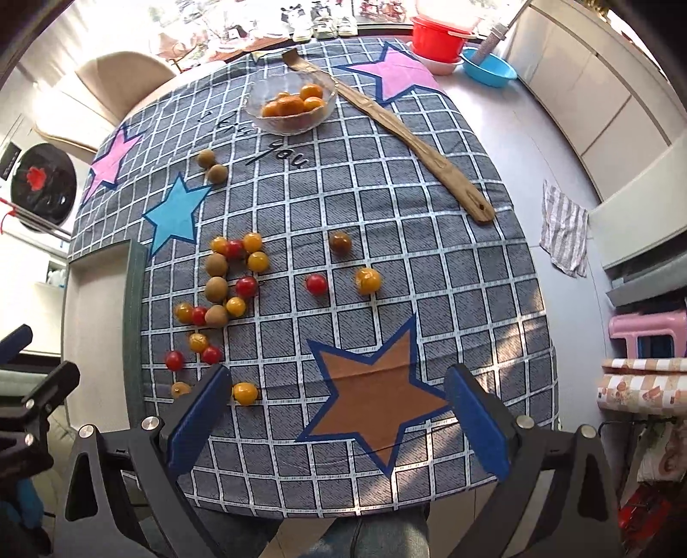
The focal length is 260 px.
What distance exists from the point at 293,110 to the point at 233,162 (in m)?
0.105

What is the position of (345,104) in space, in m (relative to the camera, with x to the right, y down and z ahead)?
(0.012, -0.271, 0.309)

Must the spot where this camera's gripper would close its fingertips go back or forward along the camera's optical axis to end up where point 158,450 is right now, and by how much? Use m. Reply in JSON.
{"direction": "back", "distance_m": 0.073}

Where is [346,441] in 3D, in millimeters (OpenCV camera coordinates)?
(9, 141, 224)

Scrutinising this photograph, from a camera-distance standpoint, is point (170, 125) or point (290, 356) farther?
point (170, 125)

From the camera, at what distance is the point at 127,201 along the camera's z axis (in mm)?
316

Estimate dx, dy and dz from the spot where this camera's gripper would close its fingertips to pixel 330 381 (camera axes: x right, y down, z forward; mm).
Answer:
(-8, 46, 108)

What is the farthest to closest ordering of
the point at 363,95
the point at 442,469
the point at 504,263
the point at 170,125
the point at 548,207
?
the point at 548,207 → the point at 170,125 → the point at 363,95 → the point at 504,263 → the point at 442,469

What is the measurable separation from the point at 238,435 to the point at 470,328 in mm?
260

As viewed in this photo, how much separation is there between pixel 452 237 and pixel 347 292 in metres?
0.125

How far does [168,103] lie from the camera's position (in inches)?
14.15

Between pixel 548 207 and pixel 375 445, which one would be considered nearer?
pixel 375 445

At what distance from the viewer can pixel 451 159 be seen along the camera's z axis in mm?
274

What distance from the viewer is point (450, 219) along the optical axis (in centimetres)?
25.8

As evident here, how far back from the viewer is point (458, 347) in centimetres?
23.3

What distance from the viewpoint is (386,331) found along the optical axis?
0.244 metres

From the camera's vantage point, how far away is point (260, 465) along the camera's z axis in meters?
0.223

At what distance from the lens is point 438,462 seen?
0.208 meters

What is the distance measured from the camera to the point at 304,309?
255 mm

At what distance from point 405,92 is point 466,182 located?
0.606 feet

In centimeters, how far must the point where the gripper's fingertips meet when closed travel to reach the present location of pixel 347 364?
11.5

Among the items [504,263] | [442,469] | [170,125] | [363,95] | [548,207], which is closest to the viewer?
[442,469]

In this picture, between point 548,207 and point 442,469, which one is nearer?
point 442,469

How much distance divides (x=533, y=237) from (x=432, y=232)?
0.851 metres

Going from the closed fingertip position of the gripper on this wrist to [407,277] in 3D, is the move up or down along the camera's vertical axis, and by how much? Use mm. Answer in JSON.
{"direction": "up", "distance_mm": 52}

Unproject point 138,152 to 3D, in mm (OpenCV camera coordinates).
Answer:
(-383, -270, 345)

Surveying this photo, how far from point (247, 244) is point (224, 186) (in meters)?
0.107
